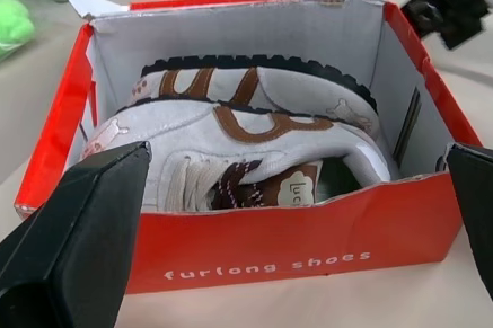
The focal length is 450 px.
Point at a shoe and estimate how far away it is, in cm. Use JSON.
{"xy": [276, 83], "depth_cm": 24.9}
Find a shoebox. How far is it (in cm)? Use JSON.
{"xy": [377, 220], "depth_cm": 19.5}
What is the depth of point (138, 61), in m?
0.285
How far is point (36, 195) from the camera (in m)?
0.174
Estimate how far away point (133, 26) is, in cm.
27.1
